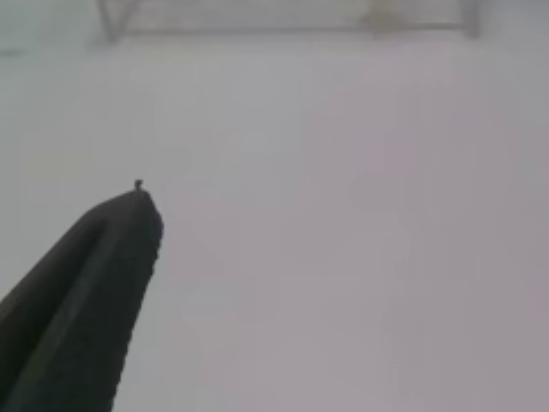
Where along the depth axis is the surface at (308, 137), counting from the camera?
15.6 inches
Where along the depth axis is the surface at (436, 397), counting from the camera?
10.4 inches
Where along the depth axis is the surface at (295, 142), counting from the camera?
15.6 inches
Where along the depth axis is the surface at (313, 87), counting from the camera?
17.1 inches
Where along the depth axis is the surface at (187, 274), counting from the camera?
13.0 inches
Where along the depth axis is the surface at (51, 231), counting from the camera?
14.3 inches
